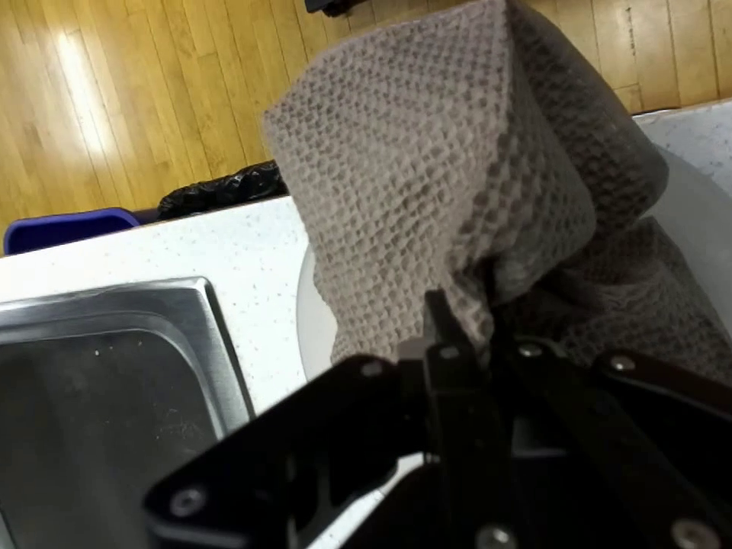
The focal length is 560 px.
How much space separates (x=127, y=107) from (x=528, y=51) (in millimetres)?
1565

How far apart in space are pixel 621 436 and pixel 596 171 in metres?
0.101

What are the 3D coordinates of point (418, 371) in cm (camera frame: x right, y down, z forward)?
(1.2, 2.2, 12.5)

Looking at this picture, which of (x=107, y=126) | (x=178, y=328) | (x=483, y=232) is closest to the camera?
(x=483, y=232)

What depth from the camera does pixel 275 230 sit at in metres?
0.367

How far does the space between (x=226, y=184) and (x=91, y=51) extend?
0.982m

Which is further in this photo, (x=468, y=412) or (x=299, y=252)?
(x=299, y=252)

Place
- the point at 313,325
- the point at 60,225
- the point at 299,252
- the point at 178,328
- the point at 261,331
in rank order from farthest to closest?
the point at 60,225, the point at 178,328, the point at 261,331, the point at 299,252, the point at 313,325

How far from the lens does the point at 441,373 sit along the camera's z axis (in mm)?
113

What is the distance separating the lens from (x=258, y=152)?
139.2cm

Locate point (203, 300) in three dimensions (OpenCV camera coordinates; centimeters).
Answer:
(-11.9, 1.9, 40.7)

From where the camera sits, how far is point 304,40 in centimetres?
125.5

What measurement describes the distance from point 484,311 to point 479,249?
0.016 meters

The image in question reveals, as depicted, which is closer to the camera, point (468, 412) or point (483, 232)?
point (468, 412)

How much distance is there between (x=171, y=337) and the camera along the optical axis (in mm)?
437

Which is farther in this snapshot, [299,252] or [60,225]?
[60,225]

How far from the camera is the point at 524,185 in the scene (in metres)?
0.140

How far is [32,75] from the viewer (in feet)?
5.244

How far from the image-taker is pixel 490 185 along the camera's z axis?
0.141m

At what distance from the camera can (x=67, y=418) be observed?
0.615 m

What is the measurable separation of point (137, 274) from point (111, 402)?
198 mm

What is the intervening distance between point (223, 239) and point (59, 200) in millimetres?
1600

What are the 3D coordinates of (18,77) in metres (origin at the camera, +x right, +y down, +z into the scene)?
(-1.025, -0.582, 1.620)
